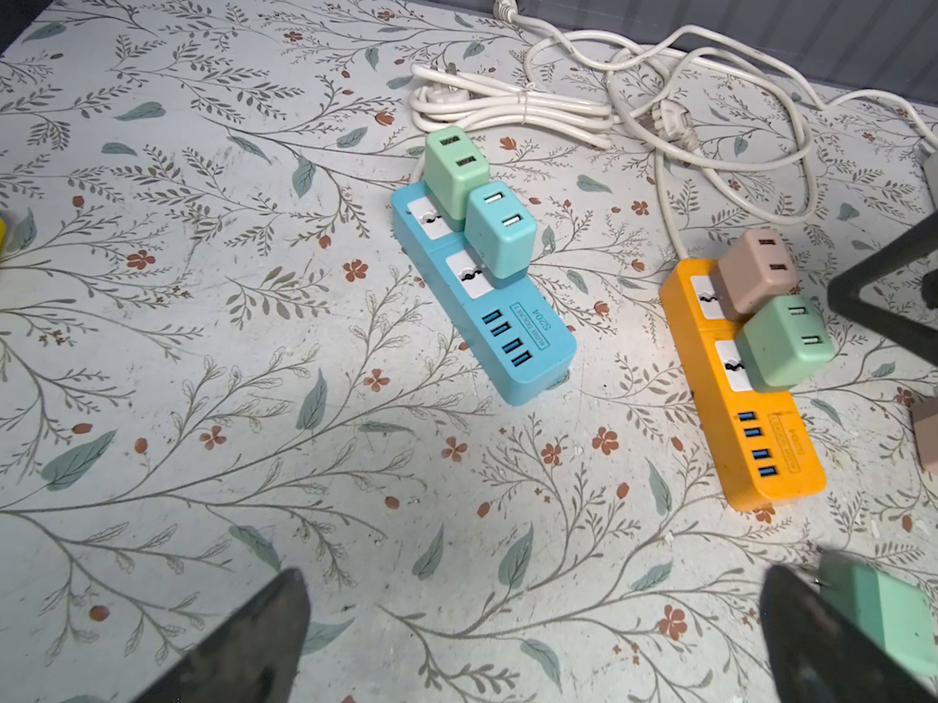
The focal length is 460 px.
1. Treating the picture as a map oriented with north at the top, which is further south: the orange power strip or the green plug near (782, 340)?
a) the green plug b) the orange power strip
b)
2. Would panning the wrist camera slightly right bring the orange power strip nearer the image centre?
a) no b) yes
b)
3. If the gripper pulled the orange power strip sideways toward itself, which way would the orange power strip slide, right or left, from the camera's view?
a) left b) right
a)
